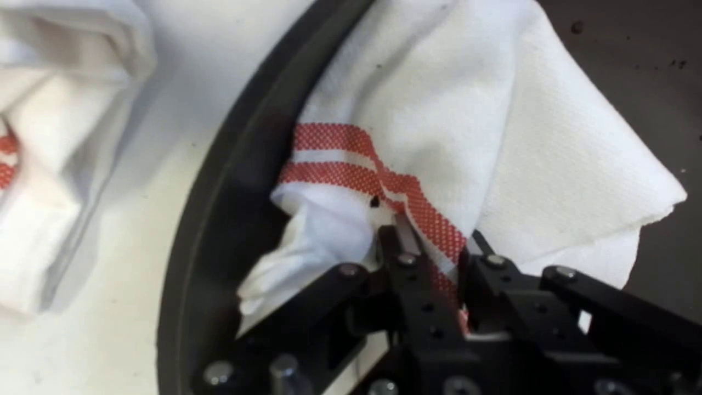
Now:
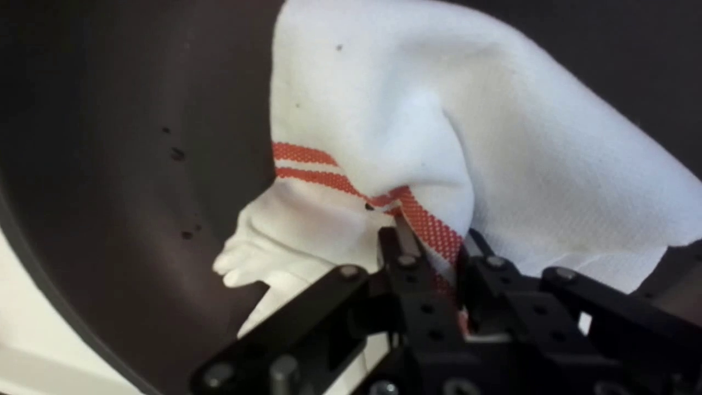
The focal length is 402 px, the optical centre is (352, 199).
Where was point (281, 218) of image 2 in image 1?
hidden
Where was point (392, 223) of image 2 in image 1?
moved
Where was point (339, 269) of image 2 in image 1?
on the gripper
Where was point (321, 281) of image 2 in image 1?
on the gripper
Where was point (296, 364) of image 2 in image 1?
on the gripper
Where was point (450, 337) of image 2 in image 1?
on the gripper
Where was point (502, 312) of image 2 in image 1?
on the gripper
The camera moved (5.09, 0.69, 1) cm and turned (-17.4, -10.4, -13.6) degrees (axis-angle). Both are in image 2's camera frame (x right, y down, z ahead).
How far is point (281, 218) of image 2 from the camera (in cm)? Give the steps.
Same point in image 1: hidden, so can't triangulate
Depth ≈ 17.9 cm
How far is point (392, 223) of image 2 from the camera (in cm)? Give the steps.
Same point in image 1: it moved, so can't triangulate
Depth ≈ 16.4 cm
